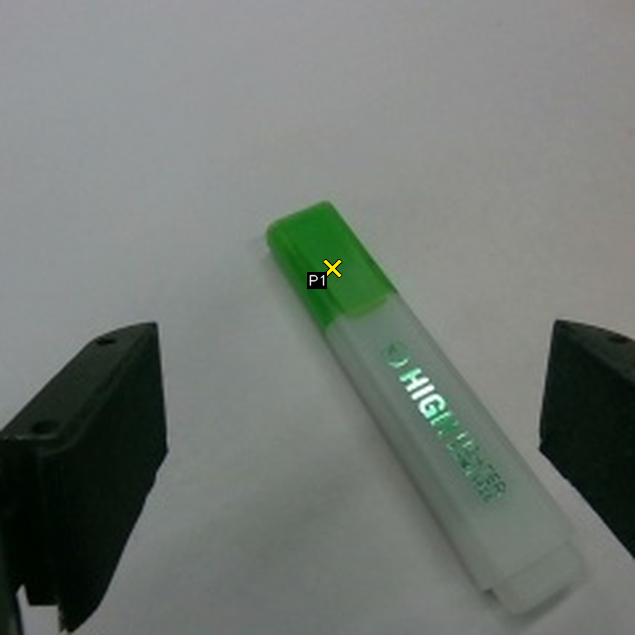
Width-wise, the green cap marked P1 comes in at 0.024 m.
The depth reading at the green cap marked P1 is 0.175 m.
